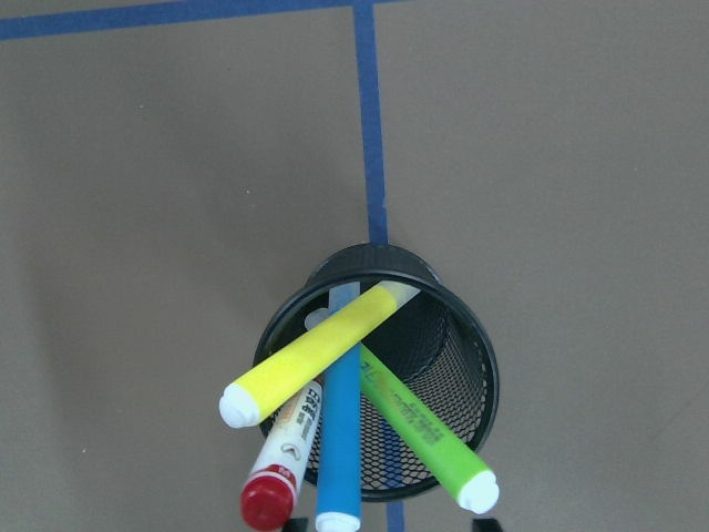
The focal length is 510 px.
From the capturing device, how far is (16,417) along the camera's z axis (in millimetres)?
296

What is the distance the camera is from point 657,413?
0.927 feet

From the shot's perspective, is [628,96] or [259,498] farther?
[628,96]

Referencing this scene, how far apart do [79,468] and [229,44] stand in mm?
254

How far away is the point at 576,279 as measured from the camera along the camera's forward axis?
0.271m

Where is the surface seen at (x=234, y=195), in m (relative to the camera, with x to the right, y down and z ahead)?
(-0.063, -0.038, 0.269)

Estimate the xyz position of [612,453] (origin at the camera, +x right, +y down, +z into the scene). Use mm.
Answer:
(145, 104, 288)

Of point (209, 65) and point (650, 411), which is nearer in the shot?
point (209, 65)

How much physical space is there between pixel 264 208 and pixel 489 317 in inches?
5.24

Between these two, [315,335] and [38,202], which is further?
[38,202]

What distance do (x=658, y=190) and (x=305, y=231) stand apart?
7.18 inches

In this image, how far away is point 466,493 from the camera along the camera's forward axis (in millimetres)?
166

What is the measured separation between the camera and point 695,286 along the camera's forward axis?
0.270 metres

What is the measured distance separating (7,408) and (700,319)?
1.278 feet

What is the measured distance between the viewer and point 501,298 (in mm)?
274

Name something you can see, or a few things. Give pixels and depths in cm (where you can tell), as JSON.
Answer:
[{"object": "pens", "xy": [340, 432], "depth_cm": 18.8}, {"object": "mesh cup", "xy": [449, 337]}]

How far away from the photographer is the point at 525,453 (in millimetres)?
290

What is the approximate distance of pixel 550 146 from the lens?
0.259m
